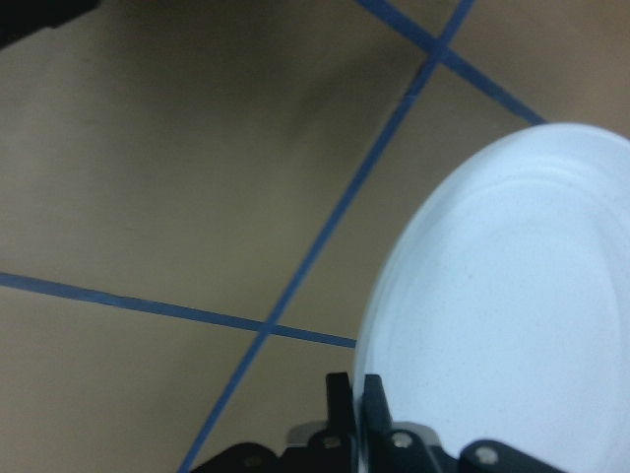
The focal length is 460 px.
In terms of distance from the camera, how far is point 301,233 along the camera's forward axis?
0.344 metres

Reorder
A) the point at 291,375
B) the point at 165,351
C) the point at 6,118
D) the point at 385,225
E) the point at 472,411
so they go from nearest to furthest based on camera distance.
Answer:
the point at 472,411
the point at 6,118
the point at 165,351
the point at 385,225
the point at 291,375

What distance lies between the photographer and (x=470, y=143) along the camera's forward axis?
1.219 ft

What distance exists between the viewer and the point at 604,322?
22.7 cm

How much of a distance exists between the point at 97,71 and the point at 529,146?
0.212m

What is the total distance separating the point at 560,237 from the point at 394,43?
0.545 ft

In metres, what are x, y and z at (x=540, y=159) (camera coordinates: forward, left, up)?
(0.193, -0.094, 0.033)

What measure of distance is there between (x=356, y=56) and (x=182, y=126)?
0.389 ft

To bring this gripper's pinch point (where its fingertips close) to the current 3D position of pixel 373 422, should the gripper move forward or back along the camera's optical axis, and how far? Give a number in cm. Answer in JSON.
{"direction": "back", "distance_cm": 3.5}

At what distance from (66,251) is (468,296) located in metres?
0.230

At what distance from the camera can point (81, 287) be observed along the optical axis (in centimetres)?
29.0

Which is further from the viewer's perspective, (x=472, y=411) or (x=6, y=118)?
(x=6, y=118)

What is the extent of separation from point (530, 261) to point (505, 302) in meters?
0.022

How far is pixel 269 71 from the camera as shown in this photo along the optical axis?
0.896ft

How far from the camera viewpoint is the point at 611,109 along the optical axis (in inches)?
16.79

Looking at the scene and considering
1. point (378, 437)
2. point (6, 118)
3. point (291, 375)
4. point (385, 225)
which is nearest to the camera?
point (378, 437)

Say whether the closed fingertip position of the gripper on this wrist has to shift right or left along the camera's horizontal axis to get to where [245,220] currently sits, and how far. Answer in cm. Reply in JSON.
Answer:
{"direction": "left", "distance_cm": 6.3}

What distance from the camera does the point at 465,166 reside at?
0.184 meters

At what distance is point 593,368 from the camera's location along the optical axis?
0.741ft

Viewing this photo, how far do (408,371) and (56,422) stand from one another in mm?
280

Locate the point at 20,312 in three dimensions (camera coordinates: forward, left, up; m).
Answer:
(0.280, 0.183, -0.046)

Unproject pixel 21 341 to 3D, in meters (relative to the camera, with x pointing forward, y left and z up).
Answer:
(0.289, 0.189, -0.066)

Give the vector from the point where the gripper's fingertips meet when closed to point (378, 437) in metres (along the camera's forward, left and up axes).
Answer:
(-0.044, -0.003, 0.007)

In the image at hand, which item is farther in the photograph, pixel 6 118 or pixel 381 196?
pixel 381 196

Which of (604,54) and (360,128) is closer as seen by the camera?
(360,128)

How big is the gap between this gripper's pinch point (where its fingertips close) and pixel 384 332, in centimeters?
3.2

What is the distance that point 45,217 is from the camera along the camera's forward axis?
26.0 cm
